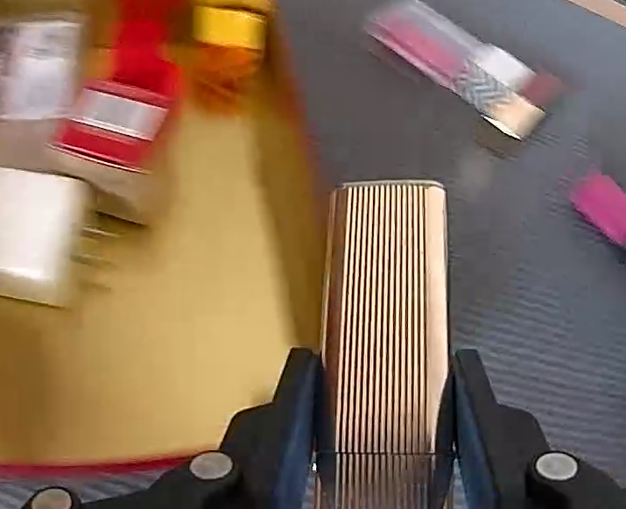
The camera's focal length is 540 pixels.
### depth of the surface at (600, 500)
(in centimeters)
6.5 cm.

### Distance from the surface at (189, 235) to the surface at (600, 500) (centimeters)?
22.7 cm.

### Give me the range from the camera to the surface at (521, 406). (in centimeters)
25.3 cm.

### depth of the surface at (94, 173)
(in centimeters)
22.7 cm.

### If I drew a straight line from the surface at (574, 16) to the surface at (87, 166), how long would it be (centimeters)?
44.4 cm.

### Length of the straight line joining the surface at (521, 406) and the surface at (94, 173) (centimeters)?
23.5 cm.

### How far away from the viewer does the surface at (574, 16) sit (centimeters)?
42.8 cm.

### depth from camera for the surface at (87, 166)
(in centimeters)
22.3 cm.

